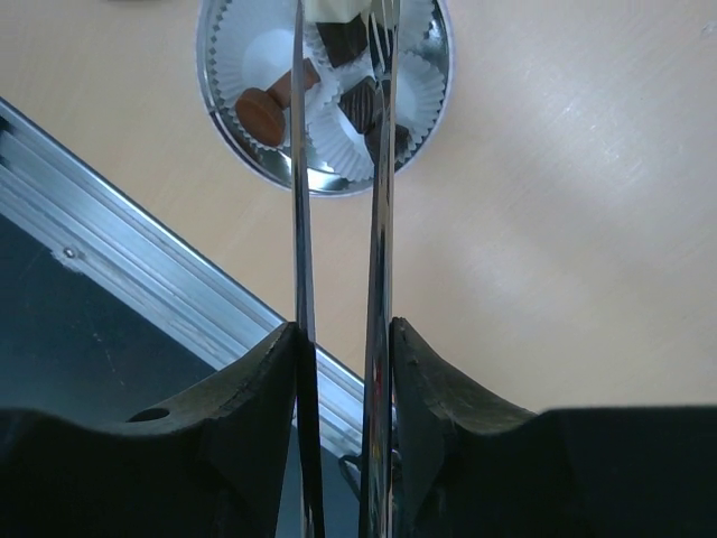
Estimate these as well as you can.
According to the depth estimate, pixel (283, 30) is twenty-six centimetres from the camera.
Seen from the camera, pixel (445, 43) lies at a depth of twenty-three centimetres.
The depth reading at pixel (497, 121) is twenty-eight centimetres.
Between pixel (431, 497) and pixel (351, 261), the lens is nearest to pixel (431, 497).
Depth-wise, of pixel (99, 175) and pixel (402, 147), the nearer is pixel (402, 147).
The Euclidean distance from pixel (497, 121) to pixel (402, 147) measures seven centimetres.
